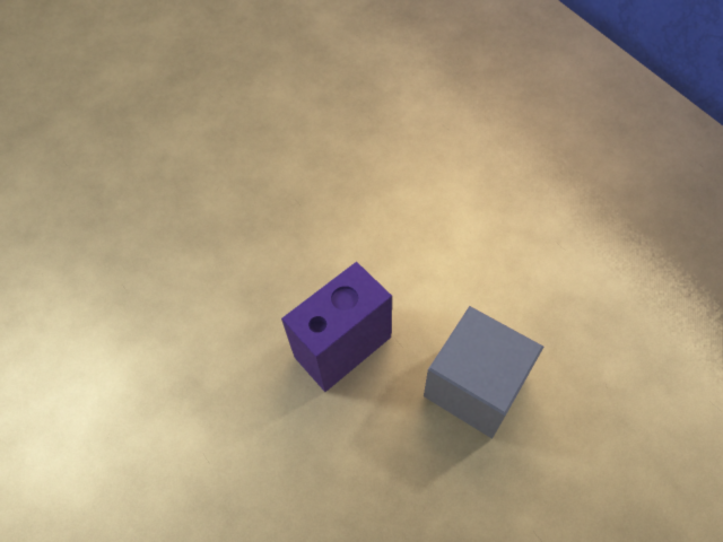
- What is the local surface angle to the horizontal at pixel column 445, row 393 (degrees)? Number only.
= 90
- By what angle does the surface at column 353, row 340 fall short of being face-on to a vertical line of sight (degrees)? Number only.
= 90
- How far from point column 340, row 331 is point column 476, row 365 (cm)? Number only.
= 8
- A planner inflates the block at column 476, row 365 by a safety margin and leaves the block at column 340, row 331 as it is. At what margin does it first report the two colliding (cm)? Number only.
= 4
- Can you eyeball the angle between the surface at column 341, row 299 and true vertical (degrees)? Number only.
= 90
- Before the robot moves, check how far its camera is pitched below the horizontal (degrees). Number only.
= 59
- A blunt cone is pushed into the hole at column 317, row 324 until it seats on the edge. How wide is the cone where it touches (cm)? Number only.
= 1
